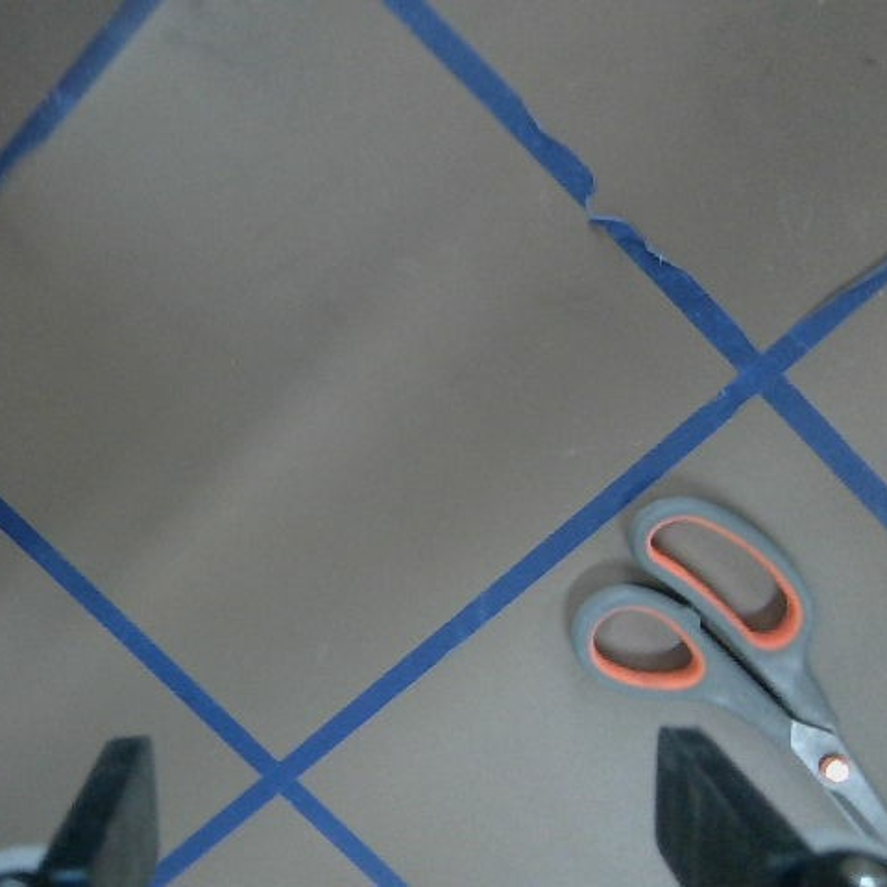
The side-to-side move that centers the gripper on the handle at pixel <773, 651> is 141 mm to the right.
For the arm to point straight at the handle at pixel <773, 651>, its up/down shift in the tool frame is 29 mm down.
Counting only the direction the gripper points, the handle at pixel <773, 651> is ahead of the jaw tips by 141 mm.
